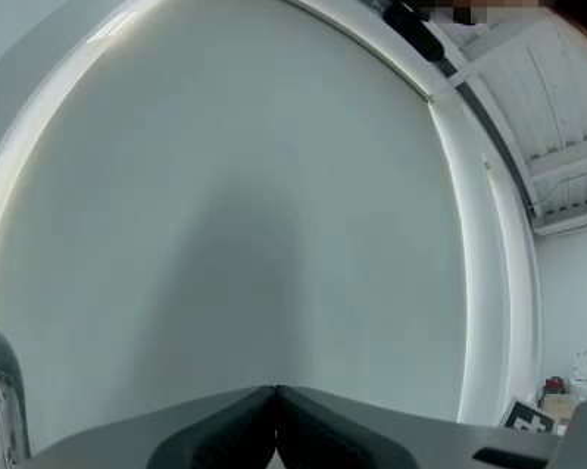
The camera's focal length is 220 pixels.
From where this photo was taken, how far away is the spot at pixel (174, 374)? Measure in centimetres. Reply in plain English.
That's 28.2 cm.
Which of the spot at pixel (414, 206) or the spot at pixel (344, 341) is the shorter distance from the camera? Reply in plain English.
The spot at pixel (344, 341).
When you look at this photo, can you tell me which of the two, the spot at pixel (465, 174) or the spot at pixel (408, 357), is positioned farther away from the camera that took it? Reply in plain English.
Farther: the spot at pixel (465, 174)
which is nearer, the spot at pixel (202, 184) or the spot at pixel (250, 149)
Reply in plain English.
The spot at pixel (202, 184).
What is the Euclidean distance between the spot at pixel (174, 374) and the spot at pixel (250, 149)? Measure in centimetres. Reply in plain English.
That's roughly 48.3 cm.
